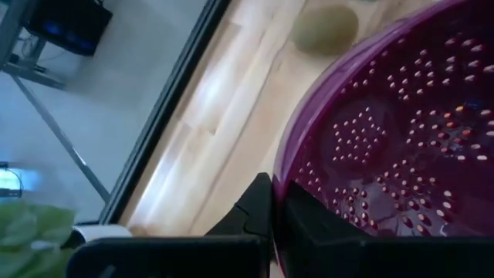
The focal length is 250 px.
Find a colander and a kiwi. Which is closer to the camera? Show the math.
Colander: at (387, 147), depth ≈ 14.2 cm
Kiwi: at (325, 30), depth ≈ 26.1 cm
Depths: 14.2 < 26.1
Closer: colander
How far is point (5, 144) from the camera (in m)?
2.90
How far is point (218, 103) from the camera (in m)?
0.37
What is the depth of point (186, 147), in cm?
38.0
